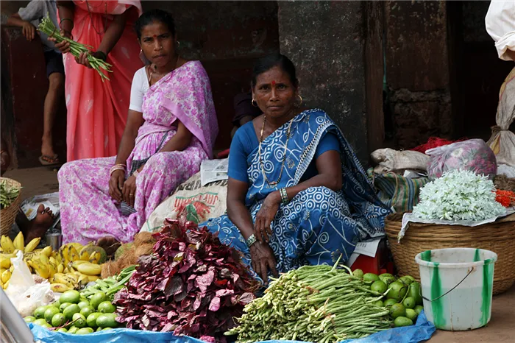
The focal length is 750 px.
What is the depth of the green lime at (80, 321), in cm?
393.9
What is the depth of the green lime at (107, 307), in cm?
400.4
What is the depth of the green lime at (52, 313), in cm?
404.7
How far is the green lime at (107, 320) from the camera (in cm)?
388.9
